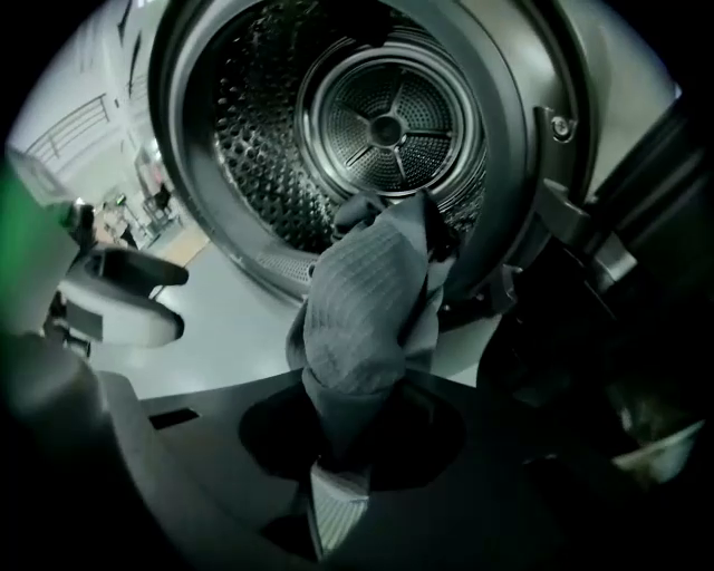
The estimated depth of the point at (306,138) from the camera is 17 in.
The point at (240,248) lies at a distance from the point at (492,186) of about 14 in.
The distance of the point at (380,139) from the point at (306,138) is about 9 in.
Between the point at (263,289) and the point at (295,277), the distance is 4 in.
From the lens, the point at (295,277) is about 12 in away.
